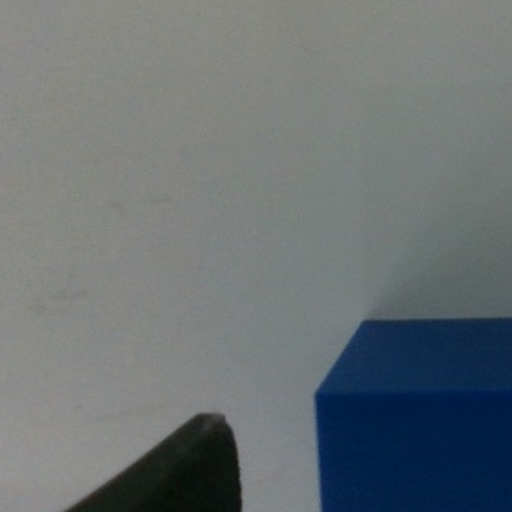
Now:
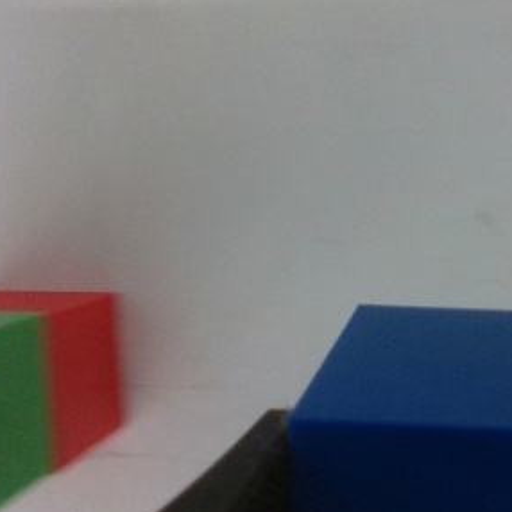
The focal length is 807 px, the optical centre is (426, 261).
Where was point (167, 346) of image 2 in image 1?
out of view
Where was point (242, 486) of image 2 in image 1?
on the gripper
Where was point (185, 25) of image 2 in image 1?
out of view
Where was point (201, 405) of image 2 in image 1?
out of view
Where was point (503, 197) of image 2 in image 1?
out of view
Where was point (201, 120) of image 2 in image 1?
out of view
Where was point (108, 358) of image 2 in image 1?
out of view
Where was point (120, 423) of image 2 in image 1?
out of view
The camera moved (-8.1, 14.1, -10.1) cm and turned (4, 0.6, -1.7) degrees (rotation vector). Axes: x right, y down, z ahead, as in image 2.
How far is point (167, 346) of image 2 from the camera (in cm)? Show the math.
In image 1: out of view, so can't triangulate
Depth ≈ 29.7 cm
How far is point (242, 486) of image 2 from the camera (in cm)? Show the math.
In image 1: it moves with the camera, so can't triangulate
Depth ≈ 9.3 cm
